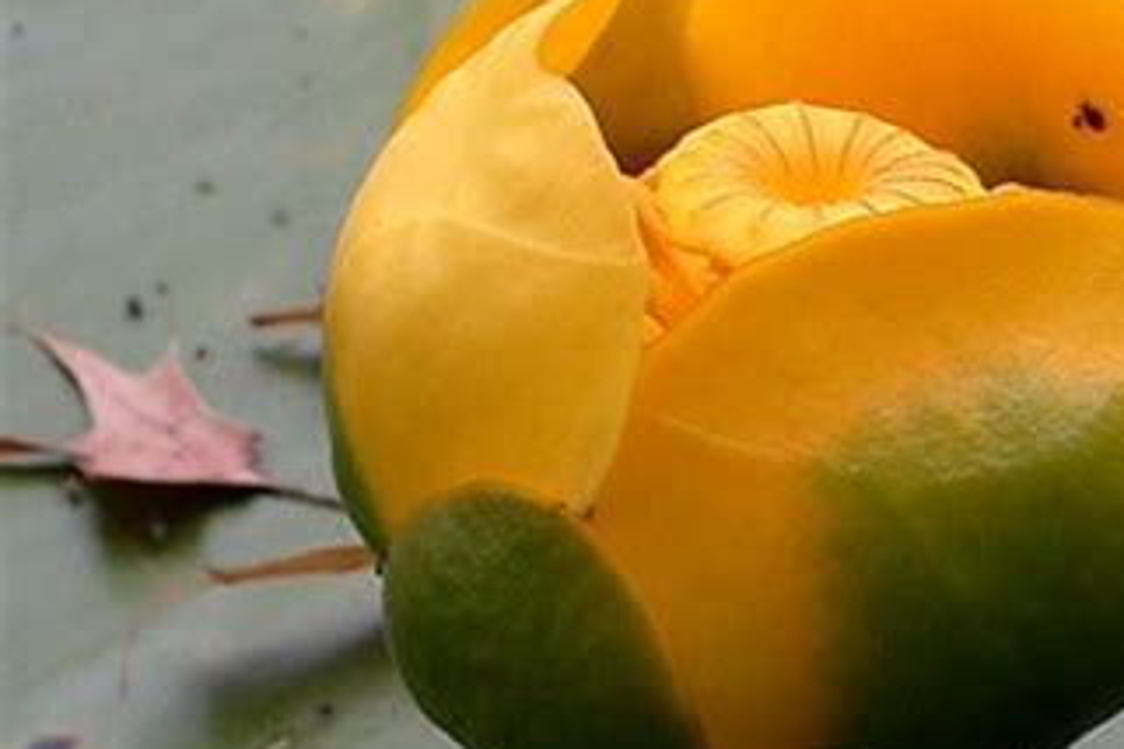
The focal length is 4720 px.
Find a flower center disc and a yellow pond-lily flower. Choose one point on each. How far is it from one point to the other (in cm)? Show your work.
Flower center disc: pixel (793, 180), depth ≈ 21.1 cm
Yellow pond-lily flower: pixel (824, 362), depth ≈ 19.8 cm
Offset in the image plane ≈ 0.9 cm
Depth offset = 21.1 - 19.8 = 1.3 cm
Distance = √(offset in the image plane² + depth offset²) = √(0.9² + 1.3²) = 1.6 cm
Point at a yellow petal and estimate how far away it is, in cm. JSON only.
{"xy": [940, 418], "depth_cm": 19.8}
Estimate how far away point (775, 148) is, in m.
0.213
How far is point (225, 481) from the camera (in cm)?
33.7
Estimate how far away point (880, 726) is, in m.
0.202
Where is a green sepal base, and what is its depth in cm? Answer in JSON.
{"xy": [547, 666], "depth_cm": 20.2}
